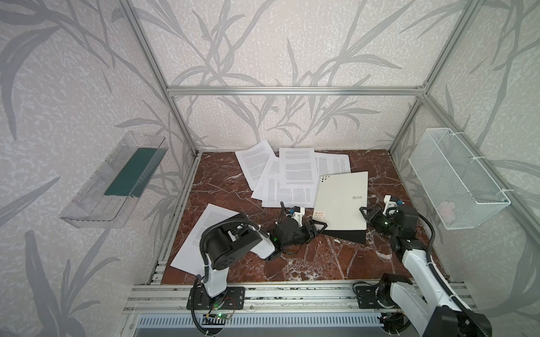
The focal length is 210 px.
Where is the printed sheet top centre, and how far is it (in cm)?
(296, 166), 116.3 cm
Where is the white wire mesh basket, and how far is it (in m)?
(459, 195), 0.789 m
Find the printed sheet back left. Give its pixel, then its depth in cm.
(253, 157), 121.5 cm
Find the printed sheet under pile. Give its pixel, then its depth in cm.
(270, 166), 115.9 cm
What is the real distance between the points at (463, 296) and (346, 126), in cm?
87.5
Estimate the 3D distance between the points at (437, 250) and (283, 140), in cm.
92.2
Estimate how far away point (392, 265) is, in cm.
83.6
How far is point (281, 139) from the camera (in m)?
1.22
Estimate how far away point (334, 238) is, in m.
0.90
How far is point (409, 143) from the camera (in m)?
1.13
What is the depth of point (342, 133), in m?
1.20
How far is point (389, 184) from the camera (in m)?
1.09
